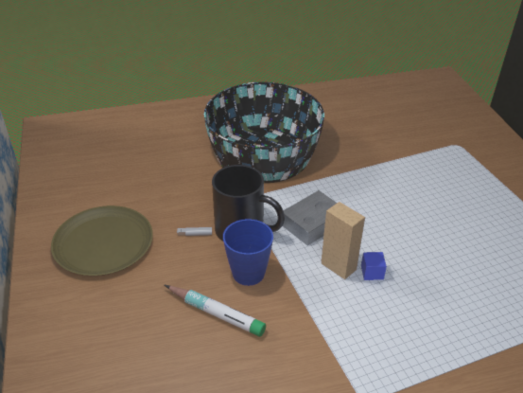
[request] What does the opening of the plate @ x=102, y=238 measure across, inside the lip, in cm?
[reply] 13.6 cm.
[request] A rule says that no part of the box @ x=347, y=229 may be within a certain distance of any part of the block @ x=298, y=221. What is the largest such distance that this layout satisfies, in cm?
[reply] 3.5 cm.
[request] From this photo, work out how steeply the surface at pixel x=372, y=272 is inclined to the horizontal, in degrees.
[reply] 90 degrees.
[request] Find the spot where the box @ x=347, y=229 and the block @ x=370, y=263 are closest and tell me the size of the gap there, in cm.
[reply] 0.7 cm.
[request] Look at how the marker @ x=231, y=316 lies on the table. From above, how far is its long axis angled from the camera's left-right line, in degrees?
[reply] 29 degrees.
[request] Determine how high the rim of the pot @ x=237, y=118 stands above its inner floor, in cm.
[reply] 7.9 cm.
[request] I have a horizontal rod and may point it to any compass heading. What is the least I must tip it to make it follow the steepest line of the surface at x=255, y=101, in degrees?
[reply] 78 degrees.
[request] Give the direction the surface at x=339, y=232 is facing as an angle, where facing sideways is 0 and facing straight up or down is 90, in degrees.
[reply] 0 degrees.
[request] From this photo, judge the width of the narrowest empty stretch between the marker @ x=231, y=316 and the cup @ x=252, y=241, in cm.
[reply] 4.6 cm.
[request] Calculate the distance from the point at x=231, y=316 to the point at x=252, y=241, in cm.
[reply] 11.6 cm.
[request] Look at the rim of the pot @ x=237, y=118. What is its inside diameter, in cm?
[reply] 18.7 cm.
